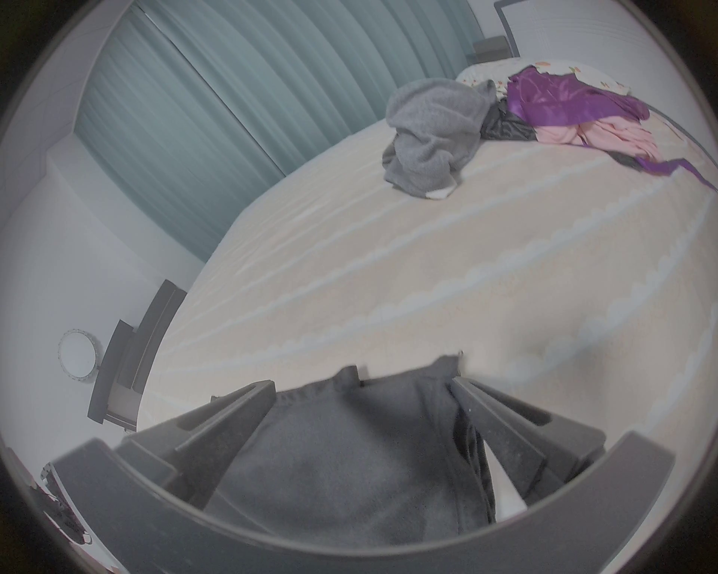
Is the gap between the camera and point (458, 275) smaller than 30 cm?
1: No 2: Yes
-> 2
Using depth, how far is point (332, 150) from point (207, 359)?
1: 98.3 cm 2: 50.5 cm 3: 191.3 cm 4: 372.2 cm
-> 1
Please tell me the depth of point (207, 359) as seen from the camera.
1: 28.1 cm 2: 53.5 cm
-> 1
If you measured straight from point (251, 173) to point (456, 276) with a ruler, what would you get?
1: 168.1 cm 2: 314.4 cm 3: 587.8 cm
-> 1
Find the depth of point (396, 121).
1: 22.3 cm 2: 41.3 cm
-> 1
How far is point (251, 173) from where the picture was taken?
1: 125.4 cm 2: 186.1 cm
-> 1
